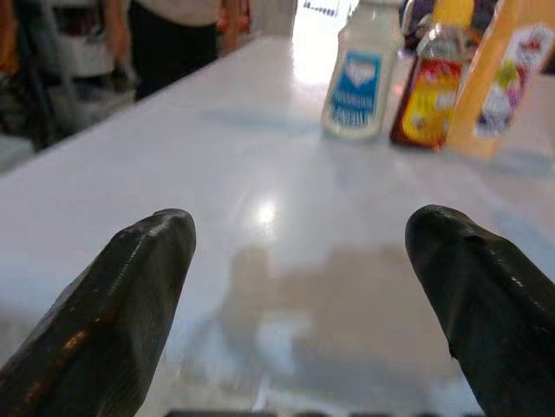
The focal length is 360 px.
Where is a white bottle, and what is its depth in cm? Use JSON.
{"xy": [370, 39], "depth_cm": 29.0}
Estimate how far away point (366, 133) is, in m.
0.346
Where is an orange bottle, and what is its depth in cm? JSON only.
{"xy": [515, 48], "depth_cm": 29.2}
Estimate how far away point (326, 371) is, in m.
0.159
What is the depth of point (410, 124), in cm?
33.3
